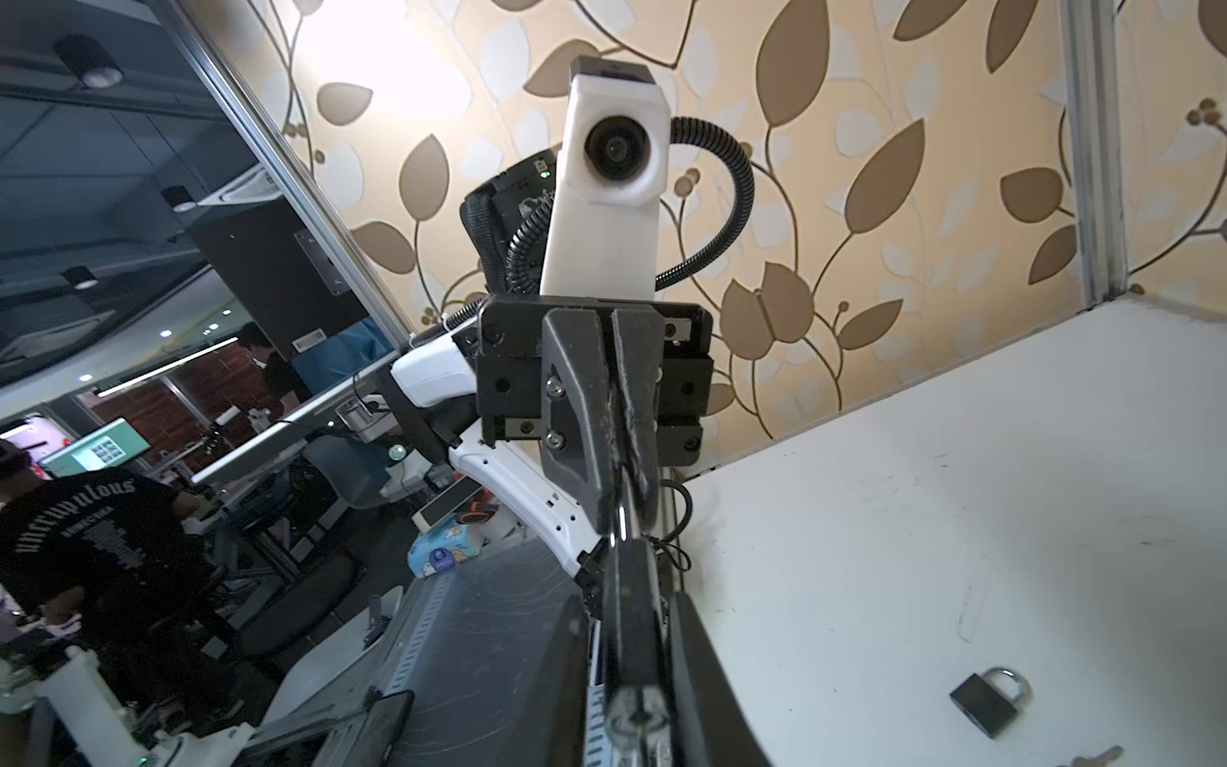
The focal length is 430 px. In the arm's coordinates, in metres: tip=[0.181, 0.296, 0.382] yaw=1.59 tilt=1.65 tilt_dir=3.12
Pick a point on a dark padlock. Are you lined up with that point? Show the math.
Dark padlock: pixel (630, 598)
Where the gripper would land if it went straight down: (624, 618)
Offset right in the image ≈ 0.005 m
Offset up in the image ≈ -0.003 m
Image right, in the arm's axes = (cos(yaw), sin(yaw)) = (cos(1.59), sin(1.59)) = (-0.019, 1.000)
Image up, in the arm's axes = (-sin(yaw), cos(yaw)) = (-1.000, -0.019)
Move = offset right · image right + offset up · image up = 0.005 · (-0.019, 1.000) + (-0.003) · (-1.000, -0.019) = (0.003, 0.005) m
Target = tip + move = (0.181, 0.296) + (0.003, 0.005) = (0.184, 0.301) m
Length of the move = √(0.003² + 0.005²) = 0.006 m
Lined up (within 0.02 m)? 0.006 < 0.02, so yes
